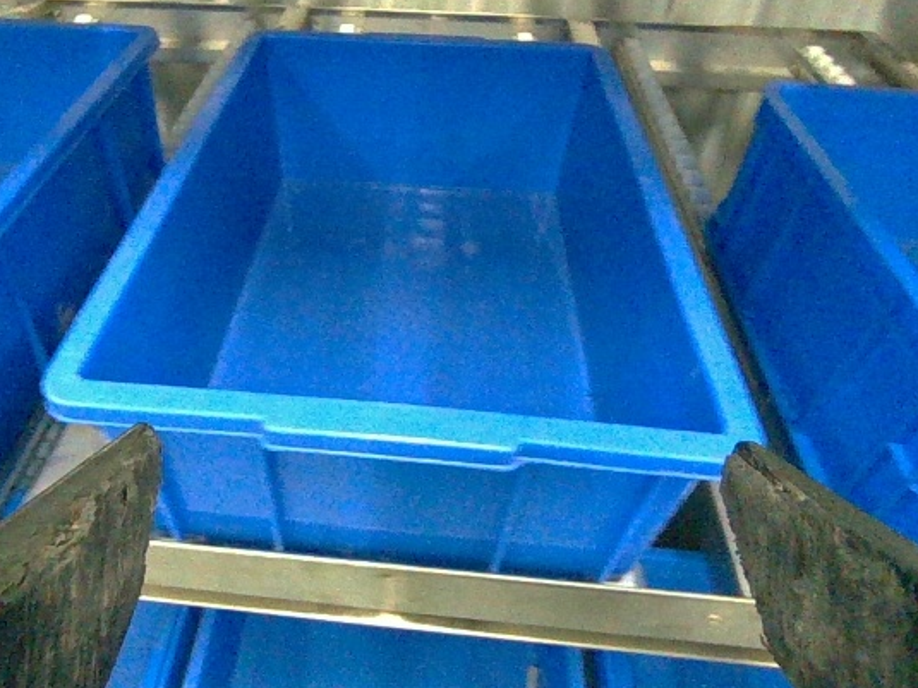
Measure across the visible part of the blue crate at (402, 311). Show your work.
Real size ≈ 35.5 cm
Edges: (105, 274), (717, 322)
Size in pixels = sqrt((717 - 105)^2 + (322 - 274)^2) = 614 px
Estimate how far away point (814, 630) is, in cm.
8.2
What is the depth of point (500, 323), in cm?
61.7
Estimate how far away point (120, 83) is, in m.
0.584
